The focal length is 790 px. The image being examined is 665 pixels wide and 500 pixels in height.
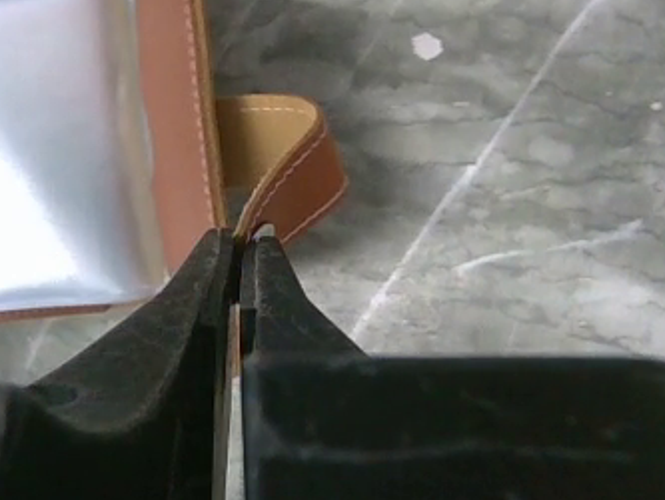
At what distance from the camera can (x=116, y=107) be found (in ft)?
0.69

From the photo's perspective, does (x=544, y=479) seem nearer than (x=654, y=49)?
Yes

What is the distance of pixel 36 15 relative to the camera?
8.23 inches

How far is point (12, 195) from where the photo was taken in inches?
8.73

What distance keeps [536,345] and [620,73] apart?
0.07m

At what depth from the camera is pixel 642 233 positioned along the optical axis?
0.19m

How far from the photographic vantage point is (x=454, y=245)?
0.684ft

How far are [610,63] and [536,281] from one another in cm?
5.6

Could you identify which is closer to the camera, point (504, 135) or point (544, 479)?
point (544, 479)

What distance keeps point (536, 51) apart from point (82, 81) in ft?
0.40

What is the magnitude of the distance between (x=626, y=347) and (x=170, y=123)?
0.12m

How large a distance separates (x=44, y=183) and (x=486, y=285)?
12.6 cm

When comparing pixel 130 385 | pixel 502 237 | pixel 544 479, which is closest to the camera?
pixel 544 479

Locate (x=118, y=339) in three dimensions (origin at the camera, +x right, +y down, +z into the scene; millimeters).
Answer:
(-26, 11, 94)

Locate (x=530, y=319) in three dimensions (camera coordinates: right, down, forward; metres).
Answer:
(0.050, 0.017, 0.206)

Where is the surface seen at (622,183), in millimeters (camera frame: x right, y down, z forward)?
(68, -16, 189)

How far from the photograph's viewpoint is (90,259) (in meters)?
0.23

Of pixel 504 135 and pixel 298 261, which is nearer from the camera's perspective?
pixel 504 135

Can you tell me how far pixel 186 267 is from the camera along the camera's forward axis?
126 millimetres

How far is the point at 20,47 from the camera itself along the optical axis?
8.31 inches

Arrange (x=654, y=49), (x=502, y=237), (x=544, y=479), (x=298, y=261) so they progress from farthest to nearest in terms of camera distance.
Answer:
(x=298, y=261) > (x=502, y=237) > (x=654, y=49) > (x=544, y=479)

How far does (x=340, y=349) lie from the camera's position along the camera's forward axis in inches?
3.58

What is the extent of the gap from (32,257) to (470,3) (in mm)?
142
